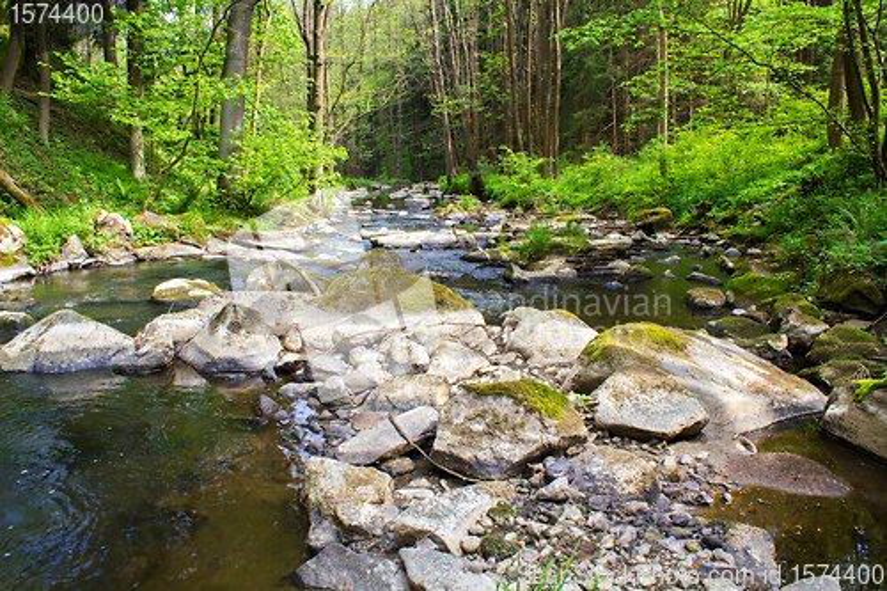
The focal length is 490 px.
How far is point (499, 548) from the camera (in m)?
2.387
